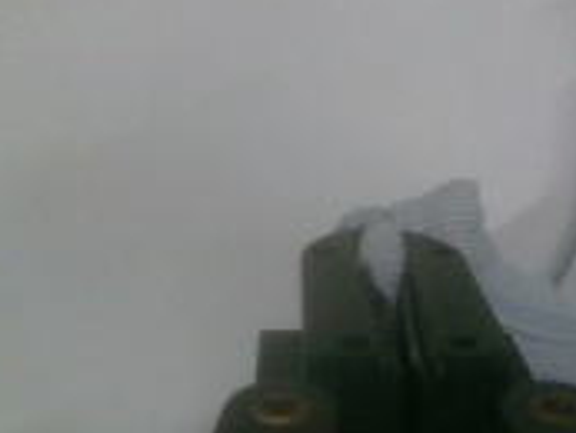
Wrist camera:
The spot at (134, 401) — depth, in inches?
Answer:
6.8 inches
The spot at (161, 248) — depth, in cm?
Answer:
18.7 centimetres
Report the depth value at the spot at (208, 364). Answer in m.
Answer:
0.179 metres
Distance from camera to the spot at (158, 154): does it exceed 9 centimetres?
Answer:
yes
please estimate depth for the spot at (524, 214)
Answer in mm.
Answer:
213 millimetres
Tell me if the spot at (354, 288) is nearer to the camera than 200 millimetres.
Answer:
yes
